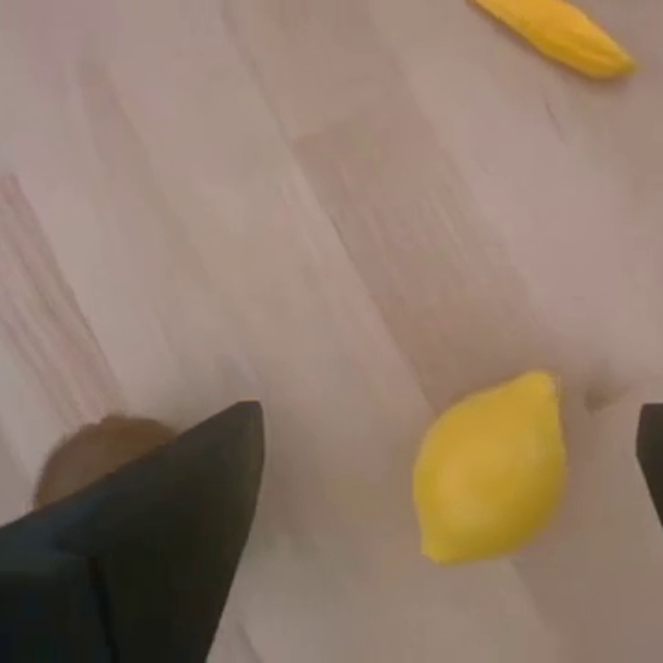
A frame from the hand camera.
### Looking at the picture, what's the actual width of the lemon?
1.8 inches

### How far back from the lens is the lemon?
6.7 inches

